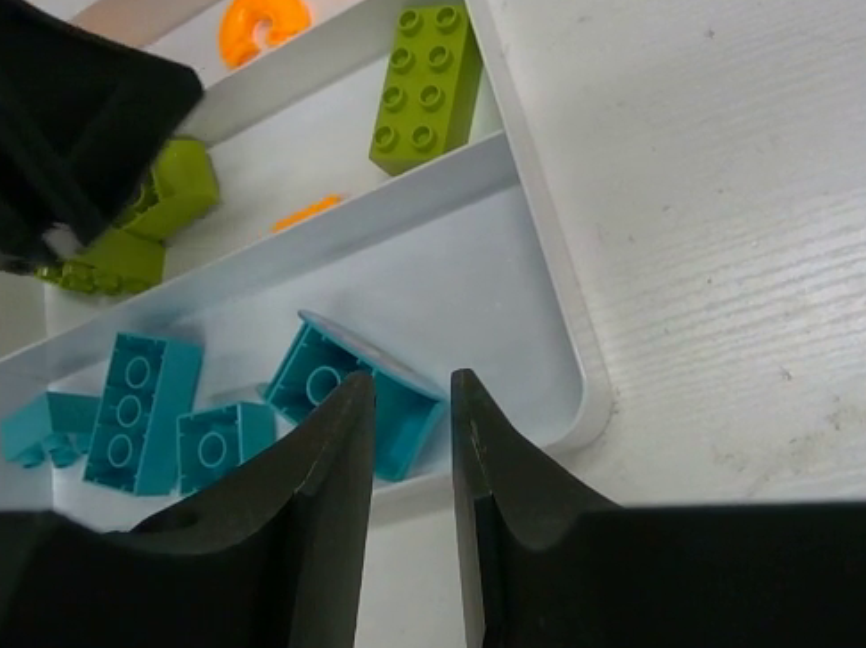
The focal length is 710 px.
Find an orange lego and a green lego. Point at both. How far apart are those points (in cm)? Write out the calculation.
Orange lego: pixel (273, 4), depth ~ 32.3 cm
Green lego: pixel (426, 107), depth ~ 25.8 cm
Gap across the image ~ 9.7 cm
Depth gap = 32.3 - 25.8 = 6.5 cm
Distance = sqrt(gap across the image**2 + depth gap**2) = sqrt(9.7**2 + 6.5**2) = 11.7 cm
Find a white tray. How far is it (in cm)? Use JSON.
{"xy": [442, 264], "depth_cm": 26.6}
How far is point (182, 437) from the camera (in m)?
0.27
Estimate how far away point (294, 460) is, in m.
0.10
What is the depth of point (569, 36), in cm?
26.7
